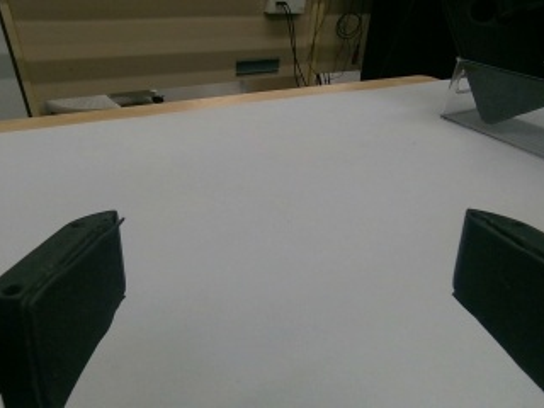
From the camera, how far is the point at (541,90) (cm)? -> 38.5 centimetres
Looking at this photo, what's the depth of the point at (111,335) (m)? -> 0.178 metres
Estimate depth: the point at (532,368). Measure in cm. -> 7.7 centimetres
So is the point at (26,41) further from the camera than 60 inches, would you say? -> No
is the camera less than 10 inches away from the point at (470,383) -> Yes
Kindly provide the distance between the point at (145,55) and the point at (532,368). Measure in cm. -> 150.0 centimetres
